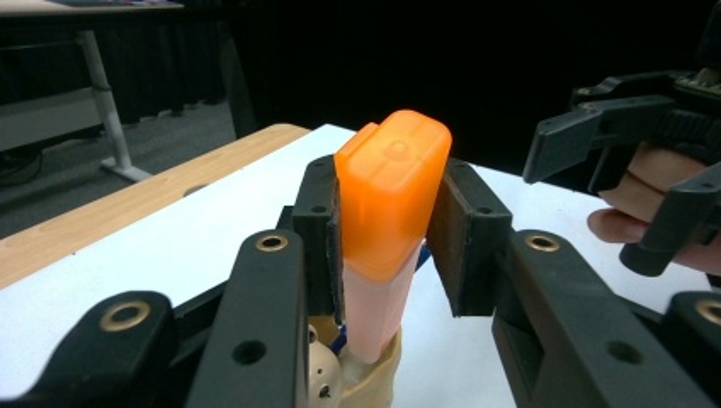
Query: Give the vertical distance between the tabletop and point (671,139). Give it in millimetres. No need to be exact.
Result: 163 millimetres
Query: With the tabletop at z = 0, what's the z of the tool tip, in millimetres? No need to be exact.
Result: 169 millimetres
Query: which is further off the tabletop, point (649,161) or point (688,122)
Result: point (688,122)
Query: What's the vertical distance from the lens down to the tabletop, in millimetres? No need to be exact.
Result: 223 millimetres
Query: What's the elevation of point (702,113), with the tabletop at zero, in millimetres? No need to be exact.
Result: 177 millimetres
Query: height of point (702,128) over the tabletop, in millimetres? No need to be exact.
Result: 172 millimetres
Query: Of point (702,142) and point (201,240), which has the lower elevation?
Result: point (201,240)
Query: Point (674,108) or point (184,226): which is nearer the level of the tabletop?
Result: point (184,226)
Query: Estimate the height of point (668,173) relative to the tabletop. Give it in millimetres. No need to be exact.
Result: 148 millimetres
